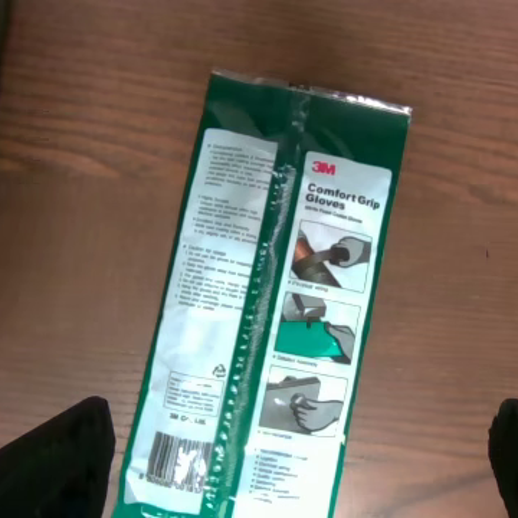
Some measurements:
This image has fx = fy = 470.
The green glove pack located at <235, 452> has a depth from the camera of 282 mm.
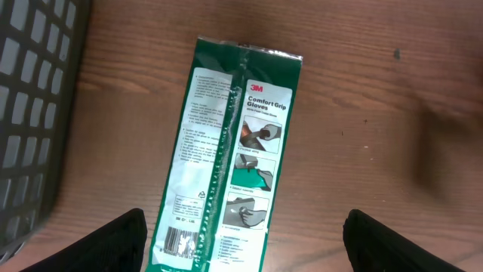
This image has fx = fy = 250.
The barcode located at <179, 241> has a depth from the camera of 278 mm.
